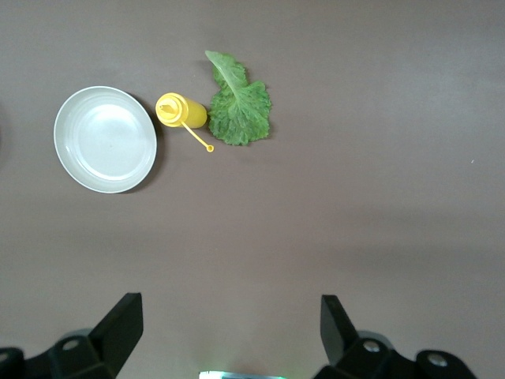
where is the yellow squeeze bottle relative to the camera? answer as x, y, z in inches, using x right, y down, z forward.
(-4.2, -4.4, 16.8)
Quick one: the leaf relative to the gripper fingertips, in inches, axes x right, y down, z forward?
(-0.5, -8.2, 15.0)
